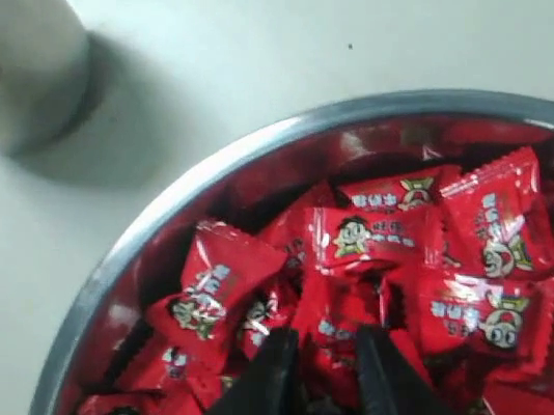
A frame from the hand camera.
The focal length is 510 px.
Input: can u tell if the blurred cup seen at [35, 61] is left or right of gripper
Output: left
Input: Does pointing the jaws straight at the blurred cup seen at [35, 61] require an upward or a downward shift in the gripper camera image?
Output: up
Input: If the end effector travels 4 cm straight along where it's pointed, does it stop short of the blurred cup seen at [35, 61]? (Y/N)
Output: Y.
